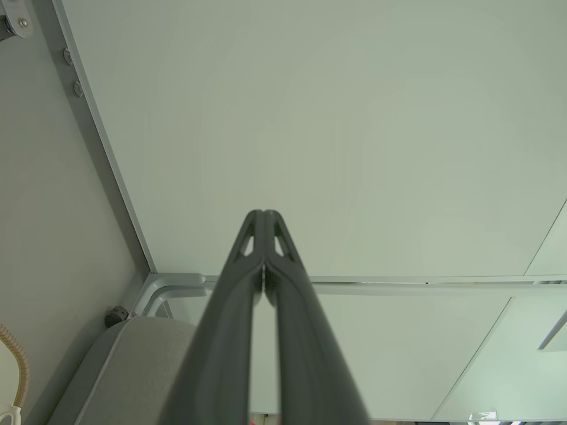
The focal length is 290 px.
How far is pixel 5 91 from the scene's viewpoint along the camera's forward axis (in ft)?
1.68

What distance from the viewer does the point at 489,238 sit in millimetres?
853

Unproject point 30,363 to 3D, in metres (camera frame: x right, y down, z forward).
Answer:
(-0.515, 0.309, 0.509)

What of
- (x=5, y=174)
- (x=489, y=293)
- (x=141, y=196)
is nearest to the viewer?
(x=5, y=174)

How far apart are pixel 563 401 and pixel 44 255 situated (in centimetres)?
207.2

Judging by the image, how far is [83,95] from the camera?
0.69m

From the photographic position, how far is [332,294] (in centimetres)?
95.6

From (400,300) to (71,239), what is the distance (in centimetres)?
98.9

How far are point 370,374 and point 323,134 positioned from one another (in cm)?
102.9

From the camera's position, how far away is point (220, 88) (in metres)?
0.67

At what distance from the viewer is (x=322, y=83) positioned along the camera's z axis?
0.66m

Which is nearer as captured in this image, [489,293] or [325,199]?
[325,199]

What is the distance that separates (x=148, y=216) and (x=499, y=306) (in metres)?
1.18

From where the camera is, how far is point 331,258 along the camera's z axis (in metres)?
0.91

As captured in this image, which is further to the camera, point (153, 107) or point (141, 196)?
point (141, 196)

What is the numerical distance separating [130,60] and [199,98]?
0.17 m

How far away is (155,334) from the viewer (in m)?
0.70

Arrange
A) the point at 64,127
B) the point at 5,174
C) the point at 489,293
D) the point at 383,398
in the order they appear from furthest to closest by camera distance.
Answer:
the point at 383,398
the point at 489,293
the point at 64,127
the point at 5,174

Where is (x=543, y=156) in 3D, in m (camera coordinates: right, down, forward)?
(0.621, -0.134, 0.724)

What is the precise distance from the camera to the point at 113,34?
23.81 inches

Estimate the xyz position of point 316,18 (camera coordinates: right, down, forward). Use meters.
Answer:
(0.066, -0.393, 0.594)

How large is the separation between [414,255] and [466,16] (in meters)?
0.60
